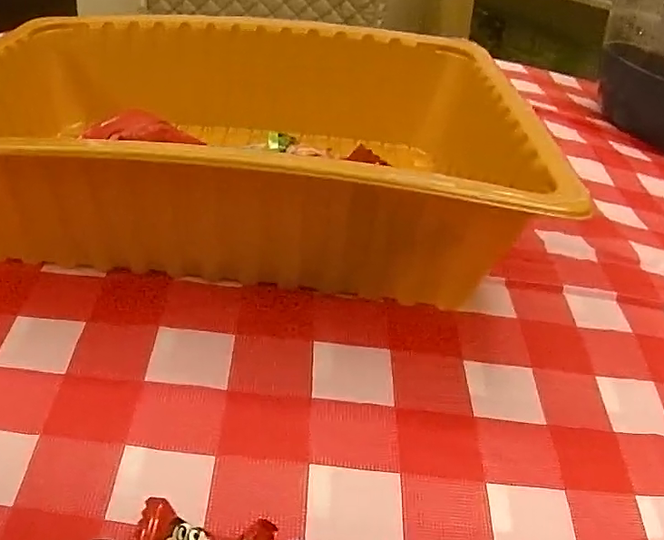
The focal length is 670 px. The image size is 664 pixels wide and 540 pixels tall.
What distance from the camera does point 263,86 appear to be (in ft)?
1.280

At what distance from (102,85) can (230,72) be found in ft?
0.259

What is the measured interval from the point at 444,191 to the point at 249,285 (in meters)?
0.092

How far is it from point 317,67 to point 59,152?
8.40 inches

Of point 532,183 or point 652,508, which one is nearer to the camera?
point 652,508

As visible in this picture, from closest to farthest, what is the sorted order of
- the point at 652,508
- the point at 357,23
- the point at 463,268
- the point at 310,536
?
the point at 310,536
the point at 652,508
the point at 463,268
the point at 357,23

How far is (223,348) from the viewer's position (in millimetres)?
234

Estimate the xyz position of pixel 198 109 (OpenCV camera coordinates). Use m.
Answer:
(-0.076, -0.098, 0.394)

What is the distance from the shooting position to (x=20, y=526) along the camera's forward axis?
0.530ft

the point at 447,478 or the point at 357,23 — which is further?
the point at 357,23

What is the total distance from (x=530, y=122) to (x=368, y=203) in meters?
0.101

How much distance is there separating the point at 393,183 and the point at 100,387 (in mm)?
115

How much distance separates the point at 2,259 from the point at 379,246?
15.4cm

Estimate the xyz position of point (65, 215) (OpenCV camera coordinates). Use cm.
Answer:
(-9.8, -2.3, 24.1)

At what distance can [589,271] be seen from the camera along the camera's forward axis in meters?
0.312

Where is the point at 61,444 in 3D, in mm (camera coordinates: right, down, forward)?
(-82, 52, 189)

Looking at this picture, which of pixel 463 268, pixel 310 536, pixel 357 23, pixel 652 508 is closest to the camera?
pixel 310 536

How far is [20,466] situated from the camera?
17.9 centimetres

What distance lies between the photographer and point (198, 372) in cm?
22.3

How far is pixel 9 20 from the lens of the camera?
9.538 ft

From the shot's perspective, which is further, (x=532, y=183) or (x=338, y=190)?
(x=532, y=183)

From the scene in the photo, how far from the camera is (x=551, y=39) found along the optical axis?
4.433 feet

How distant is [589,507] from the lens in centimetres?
19.6
